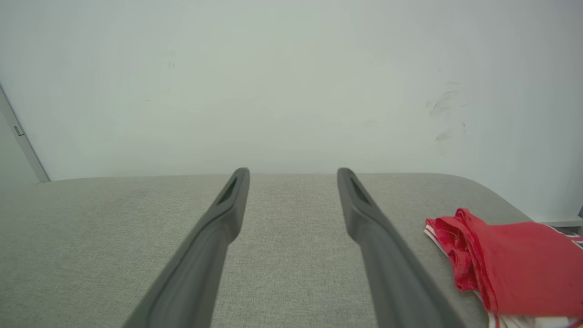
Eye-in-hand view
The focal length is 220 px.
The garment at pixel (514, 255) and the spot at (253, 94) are 23.7 in apart.
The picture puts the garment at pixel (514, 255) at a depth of 8.1 in.
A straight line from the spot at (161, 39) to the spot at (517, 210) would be 34.2 in long.
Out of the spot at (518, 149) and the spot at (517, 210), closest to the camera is the spot at (517, 210).
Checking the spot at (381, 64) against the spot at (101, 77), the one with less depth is the spot at (381, 64).
